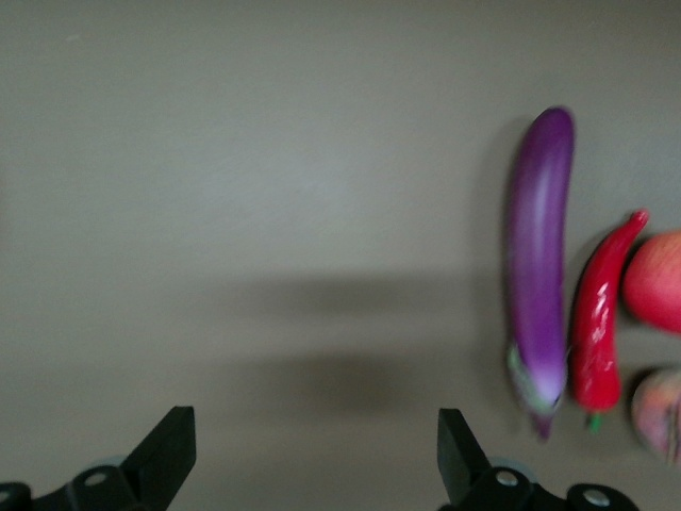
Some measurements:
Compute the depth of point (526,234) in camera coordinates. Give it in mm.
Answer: 286 millimeters
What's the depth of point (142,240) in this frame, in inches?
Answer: 12.1 inches
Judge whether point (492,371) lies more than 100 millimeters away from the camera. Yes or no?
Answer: Yes
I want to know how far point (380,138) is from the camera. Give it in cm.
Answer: 31.0 centimeters
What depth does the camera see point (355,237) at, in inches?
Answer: 12.4 inches
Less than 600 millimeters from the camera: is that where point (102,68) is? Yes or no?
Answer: Yes
